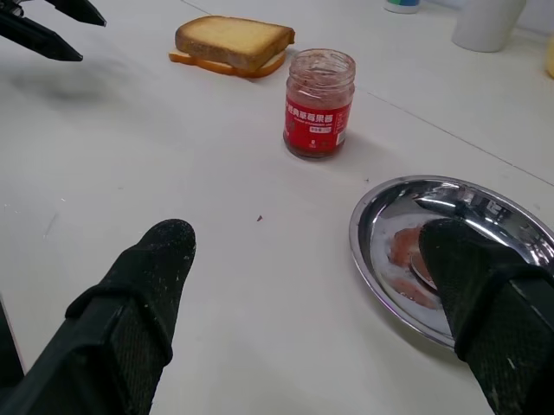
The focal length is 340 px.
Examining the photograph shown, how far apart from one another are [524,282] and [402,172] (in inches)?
10.06

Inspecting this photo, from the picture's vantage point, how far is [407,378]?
186mm

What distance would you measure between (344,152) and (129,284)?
0.283 meters

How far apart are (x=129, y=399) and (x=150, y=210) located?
0.216m

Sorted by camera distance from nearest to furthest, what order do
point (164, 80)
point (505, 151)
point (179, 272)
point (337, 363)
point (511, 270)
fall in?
point (511, 270) < point (179, 272) < point (337, 363) < point (505, 151) < point (164, 80)

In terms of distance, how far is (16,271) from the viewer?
226 mm

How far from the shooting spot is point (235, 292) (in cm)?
22.1

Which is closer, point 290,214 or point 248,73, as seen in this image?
point 290,214

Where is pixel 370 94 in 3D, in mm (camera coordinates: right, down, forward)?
(114, -133, 402)

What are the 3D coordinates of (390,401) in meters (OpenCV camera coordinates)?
(0.062, 0.102, 0.178)

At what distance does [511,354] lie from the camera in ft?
0.209

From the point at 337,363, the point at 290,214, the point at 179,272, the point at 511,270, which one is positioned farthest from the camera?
the point at 290,214

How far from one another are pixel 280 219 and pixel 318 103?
0.100 metres

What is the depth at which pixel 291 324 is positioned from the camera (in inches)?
8.14

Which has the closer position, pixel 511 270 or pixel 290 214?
pixel 511 270

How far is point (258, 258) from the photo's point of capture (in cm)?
23.9

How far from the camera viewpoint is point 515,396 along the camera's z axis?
0.062 metres

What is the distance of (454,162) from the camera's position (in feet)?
1.054

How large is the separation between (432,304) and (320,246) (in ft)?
0.264

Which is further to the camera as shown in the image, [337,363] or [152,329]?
[337,363]

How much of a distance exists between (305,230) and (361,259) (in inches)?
2.16

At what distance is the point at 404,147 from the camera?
334 mm

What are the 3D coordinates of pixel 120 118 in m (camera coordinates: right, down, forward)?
(-0.157, -0.092, 0.350)
